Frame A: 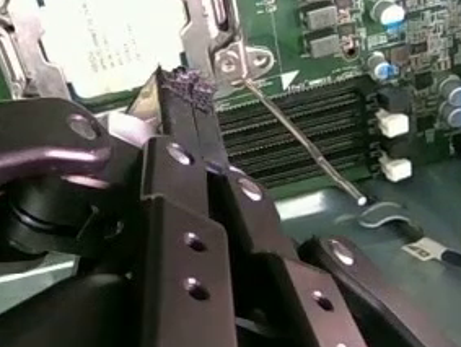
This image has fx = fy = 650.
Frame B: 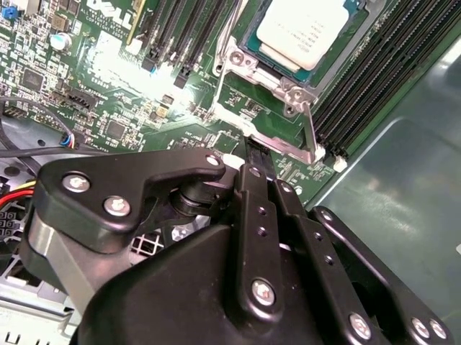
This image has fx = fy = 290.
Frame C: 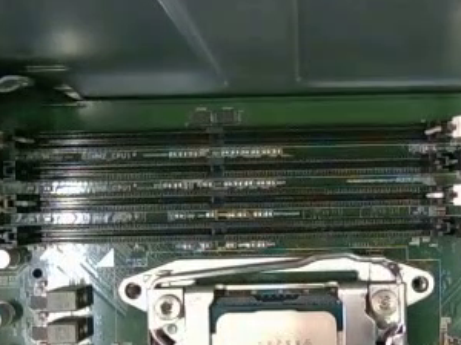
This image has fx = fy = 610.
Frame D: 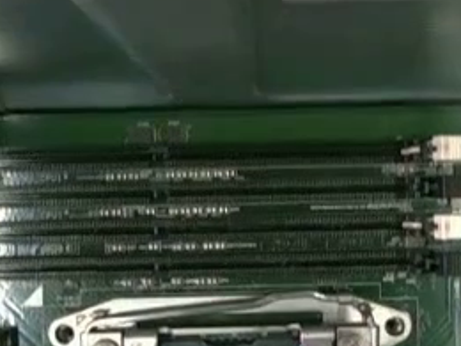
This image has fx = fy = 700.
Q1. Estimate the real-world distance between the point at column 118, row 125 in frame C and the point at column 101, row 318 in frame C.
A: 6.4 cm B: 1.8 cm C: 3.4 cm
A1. A

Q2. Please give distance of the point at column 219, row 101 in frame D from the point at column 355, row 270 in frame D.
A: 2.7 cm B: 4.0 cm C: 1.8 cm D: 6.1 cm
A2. D

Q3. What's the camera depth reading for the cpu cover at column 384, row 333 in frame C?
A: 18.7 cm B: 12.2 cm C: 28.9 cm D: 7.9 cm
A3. A

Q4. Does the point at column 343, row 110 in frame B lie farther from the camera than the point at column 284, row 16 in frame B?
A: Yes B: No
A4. A

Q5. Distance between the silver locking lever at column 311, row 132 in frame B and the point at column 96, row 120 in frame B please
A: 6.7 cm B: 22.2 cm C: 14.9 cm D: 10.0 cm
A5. C

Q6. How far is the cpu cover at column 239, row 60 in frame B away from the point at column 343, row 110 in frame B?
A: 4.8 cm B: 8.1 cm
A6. B

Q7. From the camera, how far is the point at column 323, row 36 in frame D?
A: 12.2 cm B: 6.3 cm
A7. A

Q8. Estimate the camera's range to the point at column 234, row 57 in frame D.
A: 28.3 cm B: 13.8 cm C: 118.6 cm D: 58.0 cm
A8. B

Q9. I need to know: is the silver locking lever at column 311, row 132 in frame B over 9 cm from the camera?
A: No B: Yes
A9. B

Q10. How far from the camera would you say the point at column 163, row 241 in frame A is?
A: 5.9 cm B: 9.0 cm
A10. B

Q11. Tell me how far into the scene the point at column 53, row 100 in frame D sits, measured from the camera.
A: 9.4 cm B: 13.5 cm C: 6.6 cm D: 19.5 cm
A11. D

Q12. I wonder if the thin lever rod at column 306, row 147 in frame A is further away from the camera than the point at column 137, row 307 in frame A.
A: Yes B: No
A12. A

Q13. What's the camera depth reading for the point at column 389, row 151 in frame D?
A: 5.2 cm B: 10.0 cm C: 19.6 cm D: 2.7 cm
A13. C

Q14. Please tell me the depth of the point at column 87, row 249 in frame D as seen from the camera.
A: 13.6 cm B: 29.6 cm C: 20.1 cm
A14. C

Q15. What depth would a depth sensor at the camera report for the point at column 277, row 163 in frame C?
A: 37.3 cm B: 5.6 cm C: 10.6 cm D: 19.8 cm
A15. D

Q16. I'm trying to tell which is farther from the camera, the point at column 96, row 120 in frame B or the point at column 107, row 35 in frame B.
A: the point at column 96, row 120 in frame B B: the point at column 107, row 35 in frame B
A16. A

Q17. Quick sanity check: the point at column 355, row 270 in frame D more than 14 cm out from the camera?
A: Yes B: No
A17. A

